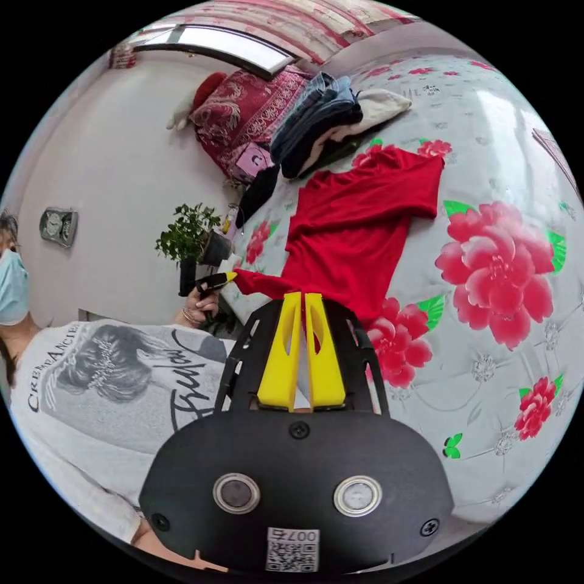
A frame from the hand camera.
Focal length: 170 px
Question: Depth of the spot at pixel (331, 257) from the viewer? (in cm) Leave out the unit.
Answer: 35.0

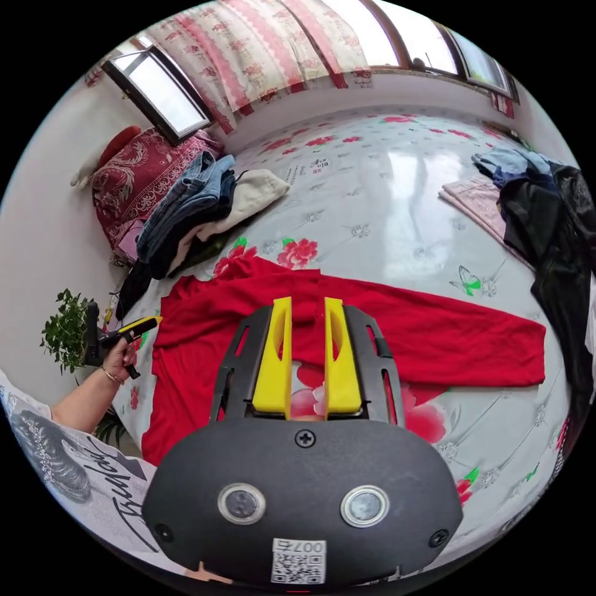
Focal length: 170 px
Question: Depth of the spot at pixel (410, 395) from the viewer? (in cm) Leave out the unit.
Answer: 16.6

